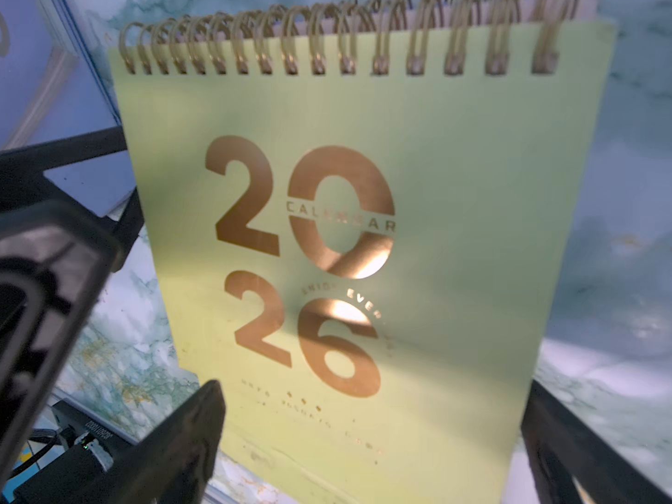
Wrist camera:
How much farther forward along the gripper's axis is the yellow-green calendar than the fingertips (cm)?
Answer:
~1.9 centimeters.
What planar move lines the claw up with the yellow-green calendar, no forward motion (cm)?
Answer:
0.1 centimeters to the left; 6.8 centimeters up.
